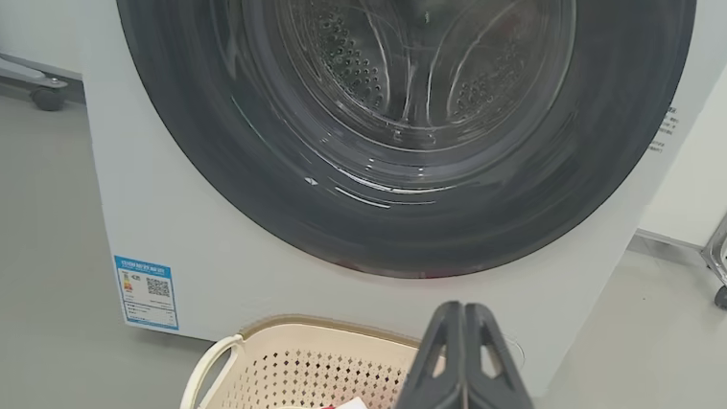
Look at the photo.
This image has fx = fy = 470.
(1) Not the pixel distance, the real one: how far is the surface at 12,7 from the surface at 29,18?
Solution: ~0.034 m
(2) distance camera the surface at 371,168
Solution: ~0.484 m
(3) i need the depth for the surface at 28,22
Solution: ~1.114 m
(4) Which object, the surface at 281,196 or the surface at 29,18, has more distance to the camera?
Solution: The surface at 29,18
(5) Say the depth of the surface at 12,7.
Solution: ~1.104 m
